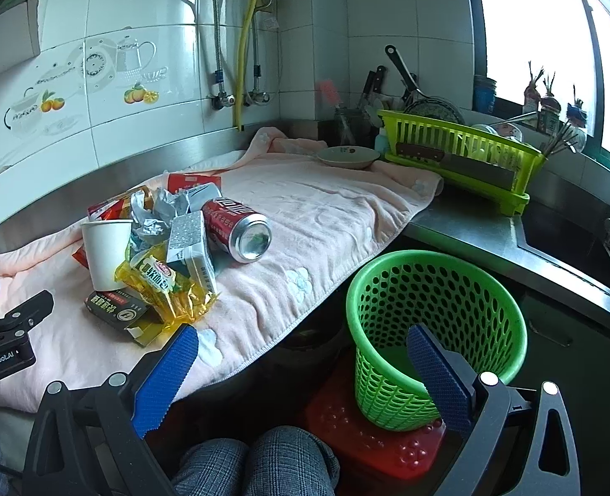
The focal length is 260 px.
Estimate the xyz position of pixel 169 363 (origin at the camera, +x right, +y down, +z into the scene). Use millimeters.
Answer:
(-52, 44, 83)

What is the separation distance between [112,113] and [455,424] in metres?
0.741

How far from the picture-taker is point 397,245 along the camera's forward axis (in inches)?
18.21

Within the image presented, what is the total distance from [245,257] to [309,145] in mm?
591

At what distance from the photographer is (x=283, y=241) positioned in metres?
0.367

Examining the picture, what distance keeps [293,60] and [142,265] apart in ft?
2.749

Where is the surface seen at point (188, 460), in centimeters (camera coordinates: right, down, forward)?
(-14.9, 27.5, 22.4)

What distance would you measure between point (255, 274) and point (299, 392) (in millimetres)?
493

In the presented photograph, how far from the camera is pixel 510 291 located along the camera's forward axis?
35.2 centimetres

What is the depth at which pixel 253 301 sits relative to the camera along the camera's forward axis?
270mm

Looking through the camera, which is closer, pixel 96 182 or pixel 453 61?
pixel 96 182

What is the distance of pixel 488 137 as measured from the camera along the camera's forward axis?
1.372ft

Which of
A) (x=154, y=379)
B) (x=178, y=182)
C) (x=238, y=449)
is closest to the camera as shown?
(x=154, y=379)

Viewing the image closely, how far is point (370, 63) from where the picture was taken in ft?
2.502

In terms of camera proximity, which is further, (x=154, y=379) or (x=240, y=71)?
(x=240, y=71)

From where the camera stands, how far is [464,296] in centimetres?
38.4

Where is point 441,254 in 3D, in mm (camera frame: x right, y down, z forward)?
(232, 10, 396)

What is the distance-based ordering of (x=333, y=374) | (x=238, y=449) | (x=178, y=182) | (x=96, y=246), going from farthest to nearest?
(x=333, y=374)
(x=178, y=182)
(x=238, y=449)
(x=96, y=246)

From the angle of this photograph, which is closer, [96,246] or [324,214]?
[96,246]

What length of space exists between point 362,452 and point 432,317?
0.933 feet

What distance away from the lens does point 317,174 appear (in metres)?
0.613

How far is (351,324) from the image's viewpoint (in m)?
0.285

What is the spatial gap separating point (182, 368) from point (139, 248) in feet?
0.913
